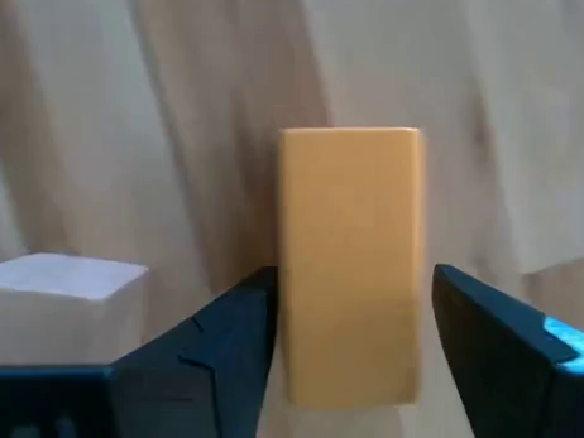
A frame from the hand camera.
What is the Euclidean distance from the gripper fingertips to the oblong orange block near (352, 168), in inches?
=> 1.5 inches in a straight line.
